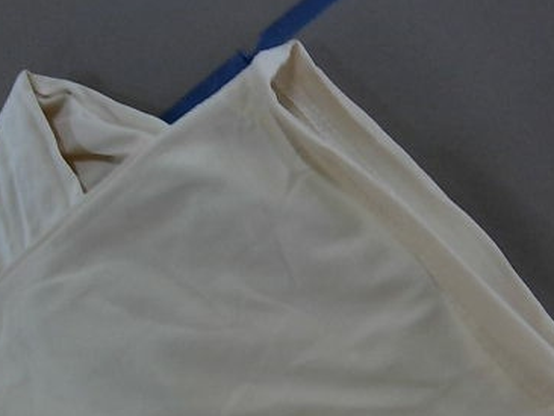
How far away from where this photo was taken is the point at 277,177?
0.964 ft

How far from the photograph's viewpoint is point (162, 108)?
0.31 m

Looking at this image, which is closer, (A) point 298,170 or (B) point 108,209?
(A) point 298,170

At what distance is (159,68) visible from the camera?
0.32 metres

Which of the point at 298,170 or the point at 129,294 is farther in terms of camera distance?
the point at 129,294

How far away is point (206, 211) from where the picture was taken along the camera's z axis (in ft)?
0.99

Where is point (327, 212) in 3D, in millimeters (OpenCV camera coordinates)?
(21, 2, 287)

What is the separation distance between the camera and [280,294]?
0.29 metres

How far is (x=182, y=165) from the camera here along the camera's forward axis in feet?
1.00

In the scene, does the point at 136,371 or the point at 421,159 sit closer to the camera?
the point at 421,159

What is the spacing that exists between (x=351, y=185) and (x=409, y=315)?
57 millimetres

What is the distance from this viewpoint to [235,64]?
0.30 metres

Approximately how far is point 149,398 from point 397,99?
0.550 feet

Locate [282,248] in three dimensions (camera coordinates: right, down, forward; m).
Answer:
(0.002, 0.017, 0.293)

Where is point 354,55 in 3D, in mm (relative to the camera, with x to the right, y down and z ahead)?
(32, -63, 290)

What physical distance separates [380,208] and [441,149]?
34mm

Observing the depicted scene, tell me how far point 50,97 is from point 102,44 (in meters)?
0.03

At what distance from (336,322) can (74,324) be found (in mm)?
120

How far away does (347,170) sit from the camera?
27.8cm

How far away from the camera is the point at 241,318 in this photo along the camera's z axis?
0.974 feet

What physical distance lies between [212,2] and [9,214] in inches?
5.18
